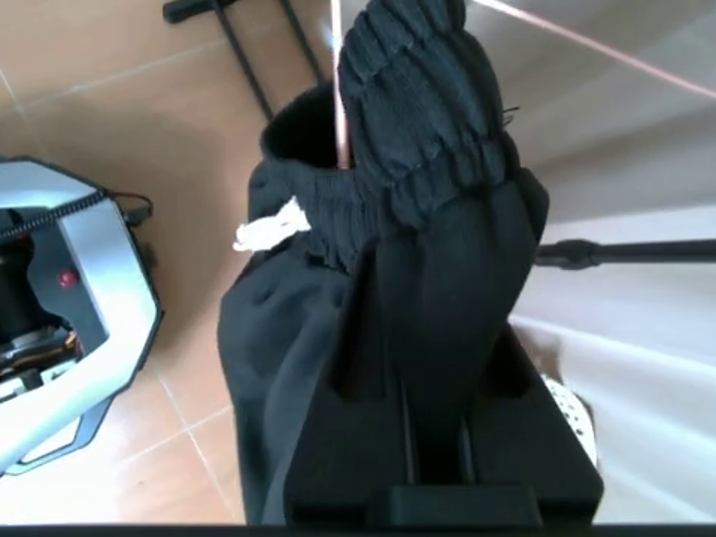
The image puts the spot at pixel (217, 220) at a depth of 1182 millimeters.
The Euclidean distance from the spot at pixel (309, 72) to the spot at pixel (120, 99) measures 457 millimeters.
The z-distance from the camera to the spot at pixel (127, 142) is 1127 millimeters.
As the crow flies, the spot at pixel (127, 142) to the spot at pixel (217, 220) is 265 millimeters.
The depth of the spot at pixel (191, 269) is 1169 millimeters.
